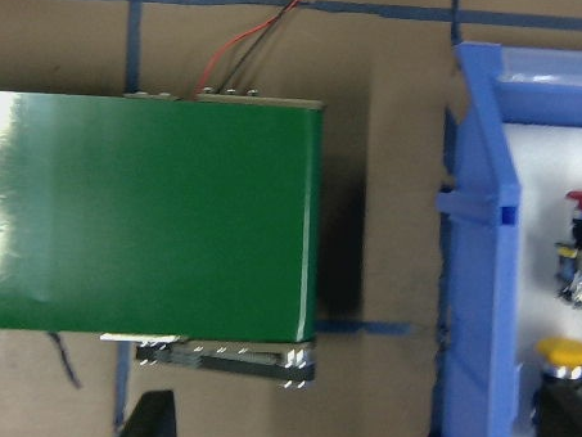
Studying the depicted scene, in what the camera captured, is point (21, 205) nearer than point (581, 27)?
Yes

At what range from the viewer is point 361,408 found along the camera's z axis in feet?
1.519

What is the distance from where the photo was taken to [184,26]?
1.435 ft

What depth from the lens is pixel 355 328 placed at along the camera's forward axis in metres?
0.456

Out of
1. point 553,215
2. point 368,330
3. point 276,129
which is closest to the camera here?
point 276,129

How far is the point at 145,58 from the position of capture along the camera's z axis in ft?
1.443

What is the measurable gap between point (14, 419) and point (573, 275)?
1.376ft

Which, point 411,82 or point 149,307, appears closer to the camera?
point 149,307

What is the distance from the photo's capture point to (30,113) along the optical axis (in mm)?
374

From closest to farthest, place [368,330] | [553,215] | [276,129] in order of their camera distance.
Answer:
[276,129] < [553,215] < [368,330]

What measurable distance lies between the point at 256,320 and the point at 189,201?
0.087 metres

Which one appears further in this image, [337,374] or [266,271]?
[337,374]

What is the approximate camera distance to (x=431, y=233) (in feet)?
1.475

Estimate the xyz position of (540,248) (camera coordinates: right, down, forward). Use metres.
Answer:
(0.176, 0.021, 0.418)

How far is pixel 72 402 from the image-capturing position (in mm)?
465

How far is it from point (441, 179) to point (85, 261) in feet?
0.843

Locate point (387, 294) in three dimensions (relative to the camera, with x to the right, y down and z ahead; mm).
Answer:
(73, 58, 454)

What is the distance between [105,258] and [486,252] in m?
0.232

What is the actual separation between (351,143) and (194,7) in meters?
0.153

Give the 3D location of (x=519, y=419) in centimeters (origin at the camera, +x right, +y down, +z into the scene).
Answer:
(16.3, 14.3, 42.8)

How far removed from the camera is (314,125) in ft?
1.229

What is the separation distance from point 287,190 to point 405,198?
0.365 feet

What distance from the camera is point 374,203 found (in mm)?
447
